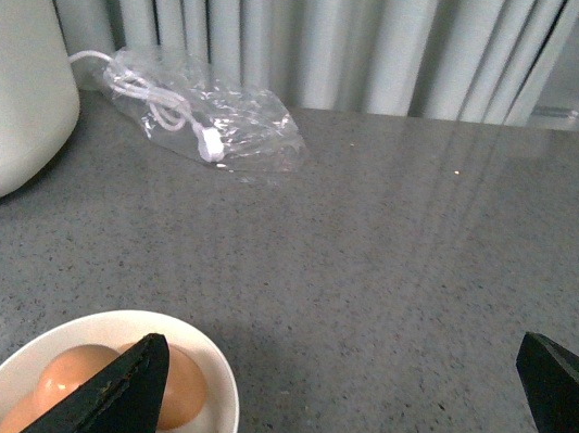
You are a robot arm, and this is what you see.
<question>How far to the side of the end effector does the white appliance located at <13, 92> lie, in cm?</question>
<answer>left 21.7 cm</answer>
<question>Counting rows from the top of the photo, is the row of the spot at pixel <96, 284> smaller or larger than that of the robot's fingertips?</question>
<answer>smaller</answer>
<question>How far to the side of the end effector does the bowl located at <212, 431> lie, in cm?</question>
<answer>left 5.0 cm</answer>
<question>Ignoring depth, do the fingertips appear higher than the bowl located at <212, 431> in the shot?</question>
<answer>yes</answer>
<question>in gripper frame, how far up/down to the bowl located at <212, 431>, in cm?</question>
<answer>down 11.3 cm</answer>
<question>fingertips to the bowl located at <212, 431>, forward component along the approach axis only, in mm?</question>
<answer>62 mm</answer>
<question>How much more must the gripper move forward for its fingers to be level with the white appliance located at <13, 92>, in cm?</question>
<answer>25.1 cm</answer>
